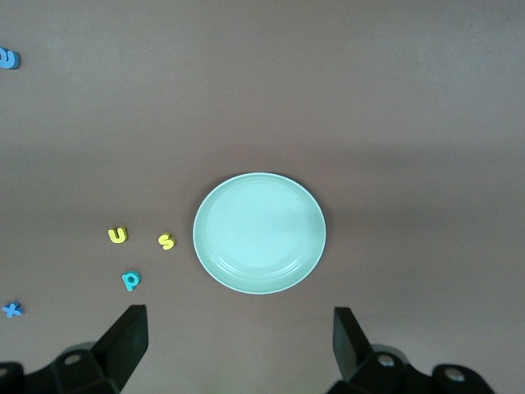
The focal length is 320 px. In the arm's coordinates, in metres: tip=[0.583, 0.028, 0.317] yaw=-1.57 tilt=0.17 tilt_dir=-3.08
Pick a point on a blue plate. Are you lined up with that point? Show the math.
Blue plate: pixel (259, 227)
Spot straight below the gripper: (252, 179)
Gap right in the image ≈ 0.009 m
Gap up in the image ≈ -0.079 m
Image right, in the arm's axes = (cos(yaw), sin(yaw)) = (cos(-1.57), sin(-1.57)) = (0.001, -1.000)
Image up, in the arm's axes = (-sin(yaw), cos(yaw)) = (1.000, 0.001)
Move = gap right × image right + gap up × image up = 0.009 × (0.001, -1.000) + (-0.079) × (1.000, 0.001) = (-0.079, -0.009) m
New position = tip + move = (0.583, 0.028) + (-0.079, -0.009) = (0.504, 0.019) m
Distance to move = √((-0.079)² + (-0.009)²) = 0.080 m
Lined up (within 0.02 m)? 0.080 ≥ 0.02, so no
